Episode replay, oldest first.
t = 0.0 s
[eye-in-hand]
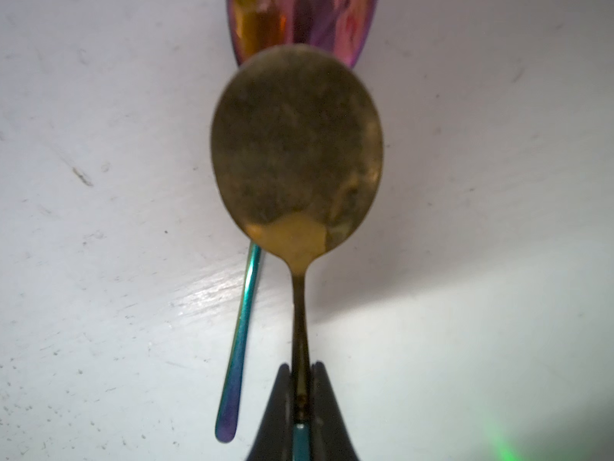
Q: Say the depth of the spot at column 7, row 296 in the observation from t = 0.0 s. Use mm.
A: about 106 mm
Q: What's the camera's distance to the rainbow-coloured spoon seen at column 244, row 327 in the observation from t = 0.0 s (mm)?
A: about 112 mm
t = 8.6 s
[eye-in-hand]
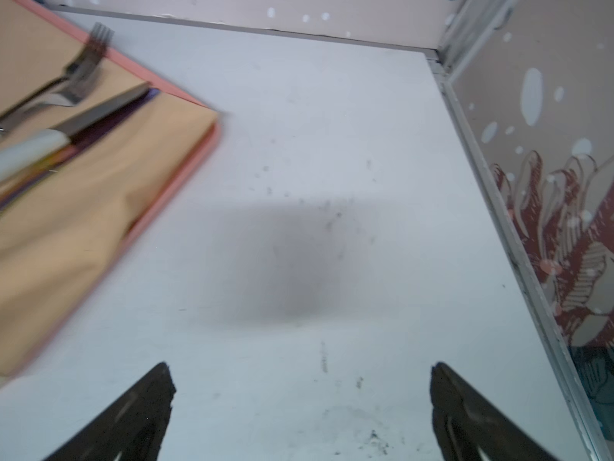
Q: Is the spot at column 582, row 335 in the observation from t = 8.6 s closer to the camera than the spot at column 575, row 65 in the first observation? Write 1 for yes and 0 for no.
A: 0
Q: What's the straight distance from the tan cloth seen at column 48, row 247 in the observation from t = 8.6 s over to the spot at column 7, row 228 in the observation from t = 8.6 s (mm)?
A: about 36 mm
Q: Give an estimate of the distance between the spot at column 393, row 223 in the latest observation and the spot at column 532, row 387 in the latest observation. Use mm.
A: about 183 mm
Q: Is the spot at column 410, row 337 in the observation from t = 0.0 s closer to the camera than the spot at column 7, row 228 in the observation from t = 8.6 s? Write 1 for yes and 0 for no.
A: 1
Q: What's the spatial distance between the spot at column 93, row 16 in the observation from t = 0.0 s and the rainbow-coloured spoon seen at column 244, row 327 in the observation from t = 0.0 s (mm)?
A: about 112 mm
